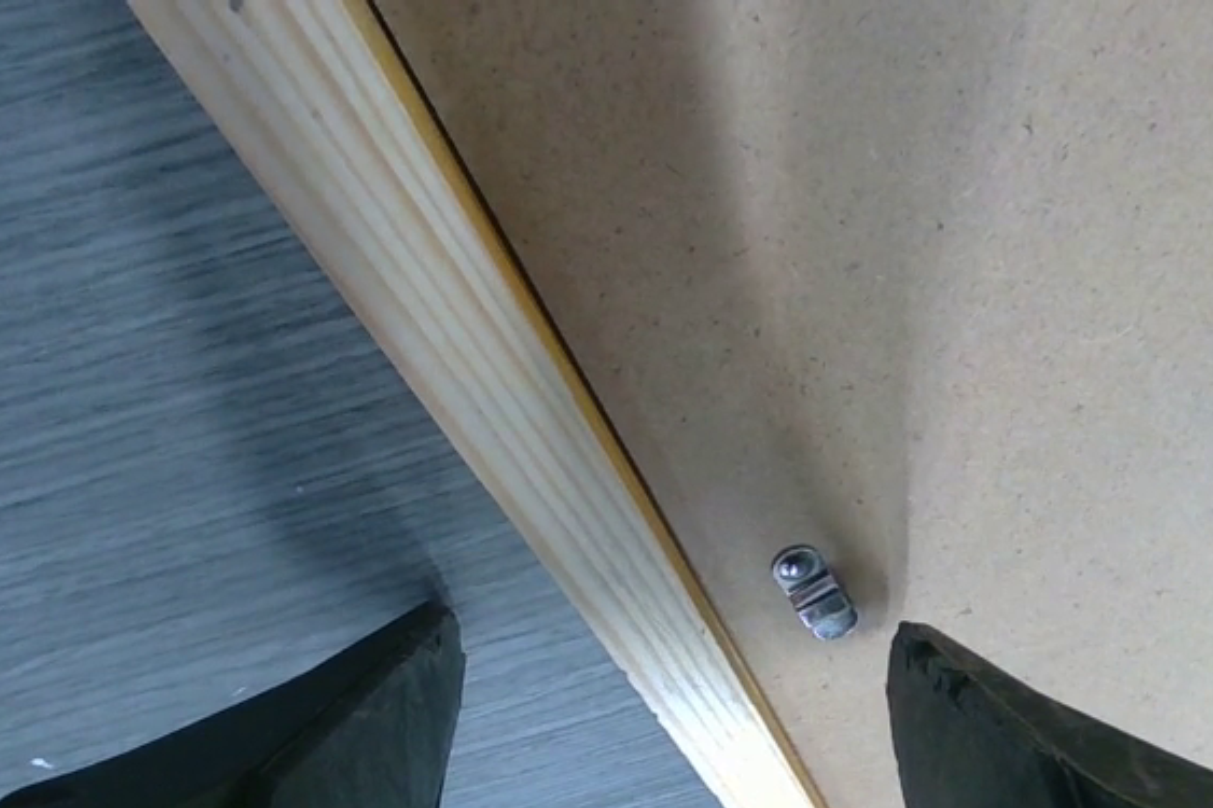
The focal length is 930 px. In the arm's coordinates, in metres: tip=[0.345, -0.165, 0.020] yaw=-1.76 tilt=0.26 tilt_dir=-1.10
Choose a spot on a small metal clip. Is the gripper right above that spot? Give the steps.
Small metal clip: pixel (798, 569)
Where the gripper would land: (667, 633)
Error right in the image ≈ 0.021 m
Error up in the image ≈ 0.008 m
Image right, in the arm's axes = (cos(yaw), sin(yaw)) = (cos(-1.76), sin(-1.76)) = (-0.188, -0.982)
Image up, in the arm's axes = (-sin(yaw), cos(yaw)) = (0.982, -0.188)
Move = error right × image right + error up × image up = 0.021 × (-0.188, -0.982) + 0.008 × (0.982, -0.188) = (0.004, -0.022) m
New position = tip + move = (0.345, -0.165) + (0.004, -0.022) = (0.349, -0.187) m
Distance to move = √(0.004² + (-0.022)²) = 0.022 m
Lined up (within 0.02 m)? 0.022 ≥ 0.02, so no
